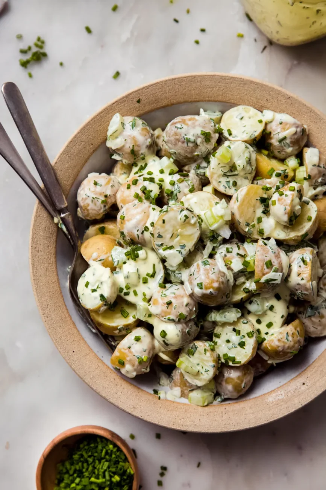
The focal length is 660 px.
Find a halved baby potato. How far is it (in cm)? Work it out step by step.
Pixel: (252, 212)
Edge pixels: (244, 187), (260, 238)
Apparent span = sqrt((260 - 244)**2 + (238 - 187)**2) = 53 px
Physical span ~ 3.9 cm
Distance from the camera = focal length * physical span / apparent span = 660 * 3.9 / 53 = 48.6 cm
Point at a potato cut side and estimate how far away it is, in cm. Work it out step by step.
Pixel: (116, 318)
Edge pixels: (96, 324), (136, 311)
Apparent span = sqrt((136 - 96)**2 + (324 - 311)**2) = 42 px
Physical span ~ 3.2 cm
Distance from the camera = focal length * physical span / apparent span = 660 * 3.2 / 42 = 50.3 cm
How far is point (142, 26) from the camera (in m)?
0.596
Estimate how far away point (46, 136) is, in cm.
59.1
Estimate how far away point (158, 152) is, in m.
0.537
